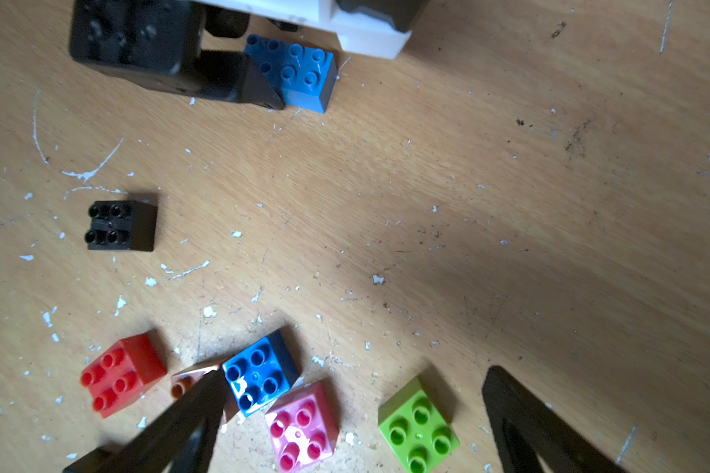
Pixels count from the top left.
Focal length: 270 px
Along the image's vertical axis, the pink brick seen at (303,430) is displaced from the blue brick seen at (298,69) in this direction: down.
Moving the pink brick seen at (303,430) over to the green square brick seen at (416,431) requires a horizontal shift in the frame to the right.
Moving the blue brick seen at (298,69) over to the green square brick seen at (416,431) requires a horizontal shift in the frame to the right.
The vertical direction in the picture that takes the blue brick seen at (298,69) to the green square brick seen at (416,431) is down.
